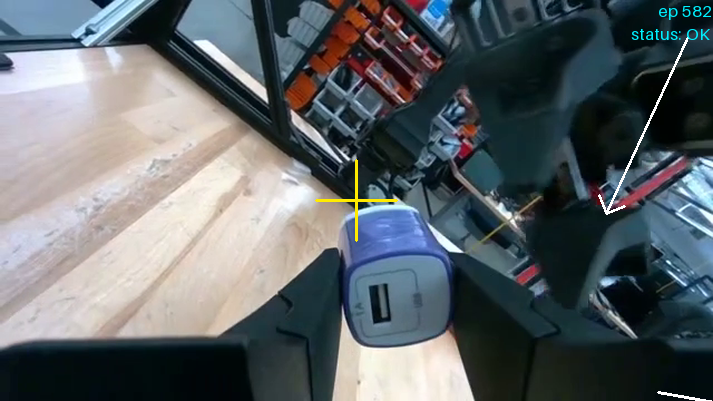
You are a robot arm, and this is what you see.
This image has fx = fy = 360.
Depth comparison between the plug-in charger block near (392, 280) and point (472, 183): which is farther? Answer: point (472, 183)
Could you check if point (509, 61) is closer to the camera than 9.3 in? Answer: yep
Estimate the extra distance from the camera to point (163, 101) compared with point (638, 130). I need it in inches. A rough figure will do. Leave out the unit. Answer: 10
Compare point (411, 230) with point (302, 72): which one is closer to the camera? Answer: point (411, 230)
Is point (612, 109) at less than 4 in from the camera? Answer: nope
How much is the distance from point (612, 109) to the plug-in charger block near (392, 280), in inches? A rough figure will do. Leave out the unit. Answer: 7
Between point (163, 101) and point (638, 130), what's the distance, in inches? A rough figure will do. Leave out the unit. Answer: 18
